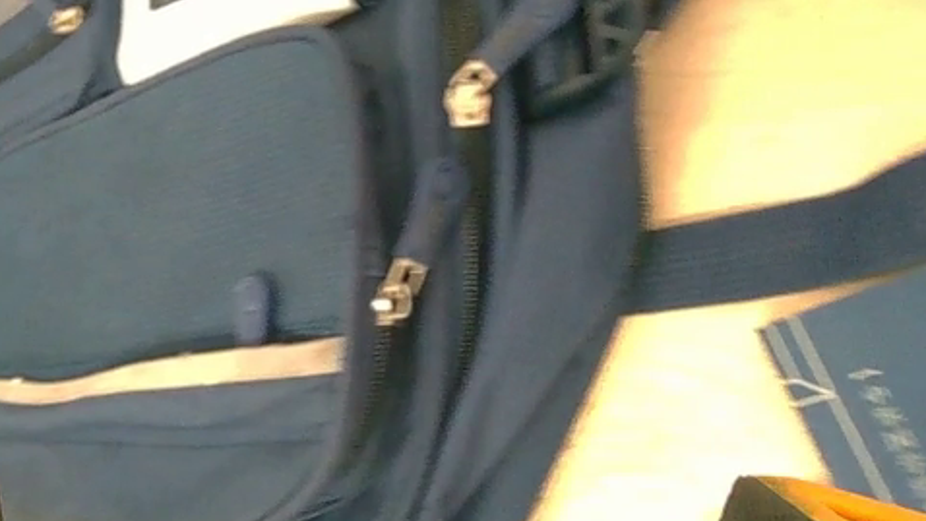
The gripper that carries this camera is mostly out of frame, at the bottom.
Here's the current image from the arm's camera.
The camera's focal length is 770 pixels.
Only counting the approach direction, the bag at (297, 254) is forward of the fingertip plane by 12.7 centimeters.
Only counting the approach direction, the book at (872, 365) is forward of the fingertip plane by 7.6 centimeters.
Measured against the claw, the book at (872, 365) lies right.
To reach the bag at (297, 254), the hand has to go left.
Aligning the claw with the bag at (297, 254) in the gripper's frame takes 1.8 centimeters left and 3.2 centimeters down.
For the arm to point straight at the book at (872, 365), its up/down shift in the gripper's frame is 3.3 centimeters down.
